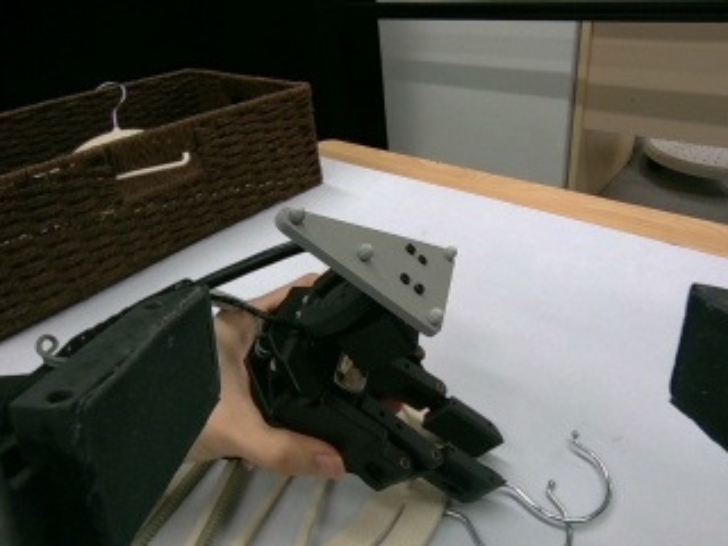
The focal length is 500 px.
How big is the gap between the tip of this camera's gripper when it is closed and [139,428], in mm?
65

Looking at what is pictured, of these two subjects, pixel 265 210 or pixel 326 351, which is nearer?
pixel 326 351

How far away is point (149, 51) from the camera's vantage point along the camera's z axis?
3.551 ft

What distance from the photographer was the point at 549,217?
1.549ft

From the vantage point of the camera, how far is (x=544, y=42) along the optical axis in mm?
1377

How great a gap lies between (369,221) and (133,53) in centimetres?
83.5

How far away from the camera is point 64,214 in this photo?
1.397 ft

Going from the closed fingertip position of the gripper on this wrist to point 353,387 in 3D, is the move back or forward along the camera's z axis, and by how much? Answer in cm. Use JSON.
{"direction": "forward", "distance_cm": 9.8}

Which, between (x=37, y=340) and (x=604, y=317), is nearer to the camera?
(x=604, y=317)

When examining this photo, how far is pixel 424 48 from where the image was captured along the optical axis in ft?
5.340

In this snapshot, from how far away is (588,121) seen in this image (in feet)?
4.683

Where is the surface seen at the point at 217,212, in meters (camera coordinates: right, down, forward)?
(-0.151, -0.063, 0.526)

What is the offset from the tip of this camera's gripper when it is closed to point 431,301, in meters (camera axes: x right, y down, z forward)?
(0.008, 0.004, 0.073)

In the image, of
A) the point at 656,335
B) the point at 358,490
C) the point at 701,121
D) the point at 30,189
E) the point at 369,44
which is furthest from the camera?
the point at 369,44

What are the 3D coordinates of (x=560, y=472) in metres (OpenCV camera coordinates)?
(0.105, 0.106, 0.256)

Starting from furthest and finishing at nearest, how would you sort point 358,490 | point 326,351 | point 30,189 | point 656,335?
point 30,189 → point 656,335 → point 358,490 → point 326,351

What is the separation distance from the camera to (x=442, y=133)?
175.0 centimetres

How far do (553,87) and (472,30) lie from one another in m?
0.310

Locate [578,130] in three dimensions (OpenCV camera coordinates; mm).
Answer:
(653, -432, 1452)

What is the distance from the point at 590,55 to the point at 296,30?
0.813m

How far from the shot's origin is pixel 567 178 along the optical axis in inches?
60.52

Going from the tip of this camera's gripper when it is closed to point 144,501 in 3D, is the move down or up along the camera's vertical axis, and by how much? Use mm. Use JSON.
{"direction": "down", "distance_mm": 26}

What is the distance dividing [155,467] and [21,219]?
413mm

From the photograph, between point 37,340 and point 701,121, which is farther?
point 701,121

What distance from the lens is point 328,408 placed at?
8.12 inches

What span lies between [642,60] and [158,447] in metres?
1.529

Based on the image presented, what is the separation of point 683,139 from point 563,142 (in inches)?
13.02
